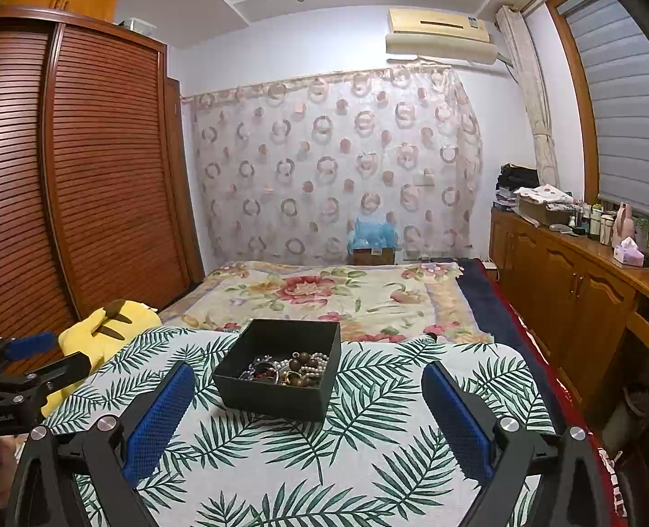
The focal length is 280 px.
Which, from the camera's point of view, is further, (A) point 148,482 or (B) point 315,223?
(B) point 315,223

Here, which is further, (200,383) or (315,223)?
(315,223)

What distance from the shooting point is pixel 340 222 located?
2195 millimetres

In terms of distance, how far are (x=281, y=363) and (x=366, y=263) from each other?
1662mm

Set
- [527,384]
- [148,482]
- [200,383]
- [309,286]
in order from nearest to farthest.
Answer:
[148,482] → [527,384] → [200,383] → [309,286]

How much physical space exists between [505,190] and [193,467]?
2303 millimetres

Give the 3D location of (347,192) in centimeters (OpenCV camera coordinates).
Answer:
(18.1, -55.0, 211.8)

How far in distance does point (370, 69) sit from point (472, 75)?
2.736 feet

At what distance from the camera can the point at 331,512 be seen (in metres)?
0.17

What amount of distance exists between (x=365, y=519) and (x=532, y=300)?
1.71m

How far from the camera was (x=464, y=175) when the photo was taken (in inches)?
74.38

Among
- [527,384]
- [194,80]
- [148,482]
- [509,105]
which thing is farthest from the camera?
[194,80]

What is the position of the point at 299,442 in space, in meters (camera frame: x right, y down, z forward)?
(-0.024, 0.186, 0.250)

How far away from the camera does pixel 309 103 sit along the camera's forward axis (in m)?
1.92

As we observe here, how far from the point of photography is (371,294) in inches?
47.95

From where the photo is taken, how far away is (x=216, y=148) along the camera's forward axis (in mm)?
2100

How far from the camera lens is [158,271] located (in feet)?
3.88

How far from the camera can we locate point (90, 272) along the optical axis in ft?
2.51

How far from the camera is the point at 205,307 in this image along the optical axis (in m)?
1.11

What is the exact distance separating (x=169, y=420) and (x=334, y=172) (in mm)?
2141

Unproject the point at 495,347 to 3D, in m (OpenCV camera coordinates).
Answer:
(0.260, 0.119, 0.351)

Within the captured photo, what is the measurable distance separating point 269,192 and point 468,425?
225.0cm

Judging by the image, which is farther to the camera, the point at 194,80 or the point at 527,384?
the point at 194,80
